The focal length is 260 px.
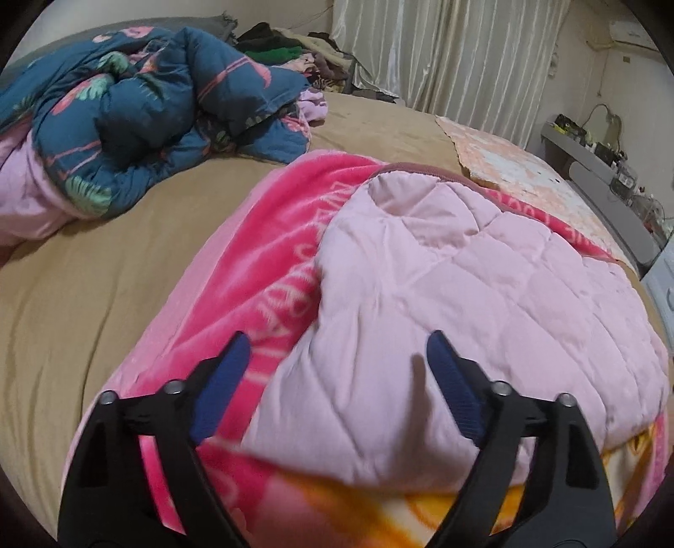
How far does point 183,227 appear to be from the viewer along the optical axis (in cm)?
33.9

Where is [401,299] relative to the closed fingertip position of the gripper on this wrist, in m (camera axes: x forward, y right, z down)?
(0.031, 0.041, -0.015)

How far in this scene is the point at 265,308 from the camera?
0.229 metres

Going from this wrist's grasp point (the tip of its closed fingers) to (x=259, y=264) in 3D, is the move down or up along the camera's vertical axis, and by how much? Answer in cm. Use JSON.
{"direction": "up", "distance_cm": 4.0}

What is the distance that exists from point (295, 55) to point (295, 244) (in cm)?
178.4

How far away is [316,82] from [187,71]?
1435 mm

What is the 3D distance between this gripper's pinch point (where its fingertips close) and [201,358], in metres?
0.128

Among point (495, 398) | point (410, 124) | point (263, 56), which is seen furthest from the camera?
point (263, 56)

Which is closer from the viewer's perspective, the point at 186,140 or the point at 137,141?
the point at 137,141

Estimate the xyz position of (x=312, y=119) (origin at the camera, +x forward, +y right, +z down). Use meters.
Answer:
(0.683, -0.071, -0.447)

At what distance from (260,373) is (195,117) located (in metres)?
0.538

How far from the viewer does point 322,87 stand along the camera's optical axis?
1539 mm

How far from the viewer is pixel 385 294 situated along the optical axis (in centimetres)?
16.4

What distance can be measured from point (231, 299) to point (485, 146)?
45.43 inches

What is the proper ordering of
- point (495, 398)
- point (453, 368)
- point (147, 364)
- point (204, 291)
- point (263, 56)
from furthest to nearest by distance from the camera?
point (263, 56)
point (204, 291)
point (147, 364)
point (453, 368)
point (495, 398)

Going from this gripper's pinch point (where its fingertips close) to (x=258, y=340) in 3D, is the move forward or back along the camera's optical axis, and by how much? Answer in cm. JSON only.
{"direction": "forward", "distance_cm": 8.7}

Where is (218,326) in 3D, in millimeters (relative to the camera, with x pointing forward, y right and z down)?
(207, -103, 51)

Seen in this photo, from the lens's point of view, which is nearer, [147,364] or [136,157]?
[147,364]

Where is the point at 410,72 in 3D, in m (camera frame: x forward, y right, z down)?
(1.774, 0.664, -1.758)

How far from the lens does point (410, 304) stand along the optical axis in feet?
0.517

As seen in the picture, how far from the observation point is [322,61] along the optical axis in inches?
57.39

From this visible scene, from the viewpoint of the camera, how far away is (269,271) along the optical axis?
0.908ft

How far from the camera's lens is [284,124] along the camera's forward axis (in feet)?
1.791

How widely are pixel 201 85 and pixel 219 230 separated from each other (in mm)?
343

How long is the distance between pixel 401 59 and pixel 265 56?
4.131ft

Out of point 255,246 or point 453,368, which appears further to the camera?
point 255,246

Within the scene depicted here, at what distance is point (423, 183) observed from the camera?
0.805 ft
